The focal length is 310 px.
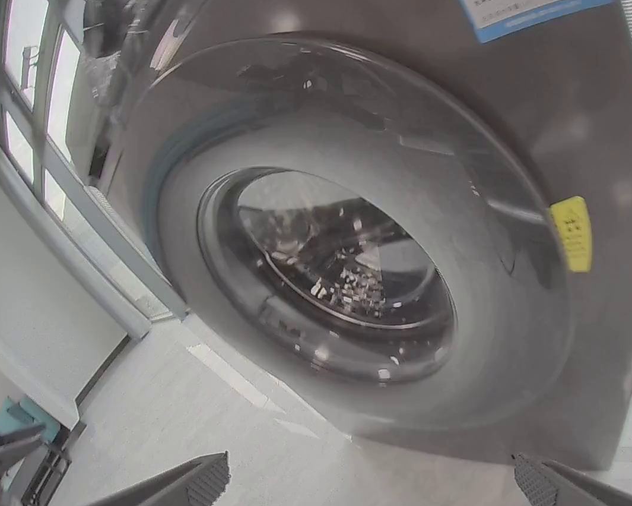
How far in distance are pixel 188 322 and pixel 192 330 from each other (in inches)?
10.96

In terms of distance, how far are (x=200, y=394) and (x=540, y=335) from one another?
1.480m

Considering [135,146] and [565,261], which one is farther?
[135,146]

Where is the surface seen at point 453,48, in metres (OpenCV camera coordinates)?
(0.063, -0.104, 0.131)

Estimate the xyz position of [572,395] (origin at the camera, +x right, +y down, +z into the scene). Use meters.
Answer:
(0.256, 0.137, 0.220)

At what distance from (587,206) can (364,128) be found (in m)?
0.143

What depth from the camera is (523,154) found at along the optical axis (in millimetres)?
143

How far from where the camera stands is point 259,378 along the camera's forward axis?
114.7 centimetres

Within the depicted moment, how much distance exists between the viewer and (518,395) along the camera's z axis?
0.260 meters

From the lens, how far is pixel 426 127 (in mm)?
169

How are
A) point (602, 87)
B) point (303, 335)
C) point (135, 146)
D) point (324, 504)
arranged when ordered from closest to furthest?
point (602, 87), point (135, 146), point (303, 335), point (324, 504)

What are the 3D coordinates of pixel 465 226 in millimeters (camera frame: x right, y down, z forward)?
(101, -20, 196)

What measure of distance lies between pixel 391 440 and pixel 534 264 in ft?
1.781

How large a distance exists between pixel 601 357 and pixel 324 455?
684mm

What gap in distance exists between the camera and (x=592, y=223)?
5.39 inches

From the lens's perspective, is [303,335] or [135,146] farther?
[303,335]

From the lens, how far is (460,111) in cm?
15.0

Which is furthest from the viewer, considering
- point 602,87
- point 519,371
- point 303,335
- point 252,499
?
point 252,499

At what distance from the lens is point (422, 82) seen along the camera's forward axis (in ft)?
0.494

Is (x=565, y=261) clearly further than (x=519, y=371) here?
No

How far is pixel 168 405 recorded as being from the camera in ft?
4.750

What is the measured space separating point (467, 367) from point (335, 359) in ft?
0.665

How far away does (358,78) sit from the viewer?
0.555 ft
